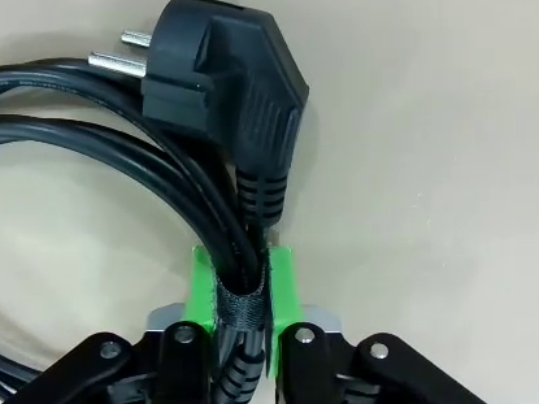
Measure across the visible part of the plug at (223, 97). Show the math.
Actual span: about 3.5 cm
Opposite edges: (187, 134), (284, 37)
Span in pixels = sqrt((284 - 187)^2 + (134 - 37)^2) = 137 px
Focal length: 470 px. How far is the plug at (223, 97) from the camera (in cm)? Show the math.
Depth = focal length * actual span / span in pixels = 470 * 3.5 / 137 = 12.0 cm
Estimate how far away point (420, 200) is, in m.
0.15
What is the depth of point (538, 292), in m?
0.16
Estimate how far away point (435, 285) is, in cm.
16.0
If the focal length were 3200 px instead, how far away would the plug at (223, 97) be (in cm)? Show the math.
Depth = focal length * actual span / span in pixels = 3200 * 3.5 / 137 = 81.8 cm
